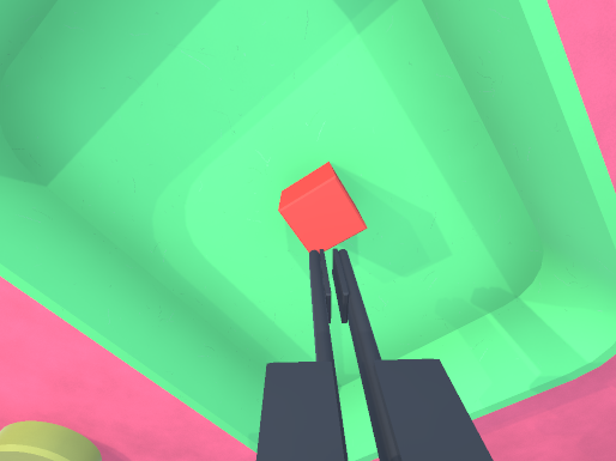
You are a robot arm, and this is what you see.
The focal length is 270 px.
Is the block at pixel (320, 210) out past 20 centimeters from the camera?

No

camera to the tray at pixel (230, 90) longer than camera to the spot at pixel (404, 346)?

No

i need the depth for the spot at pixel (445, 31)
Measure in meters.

About 0.11 meters

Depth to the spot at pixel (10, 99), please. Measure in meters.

About 0.12 meters

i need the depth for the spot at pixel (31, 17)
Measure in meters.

About 0.10 meters

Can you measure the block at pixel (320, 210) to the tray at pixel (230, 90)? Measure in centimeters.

About 7 centimeters

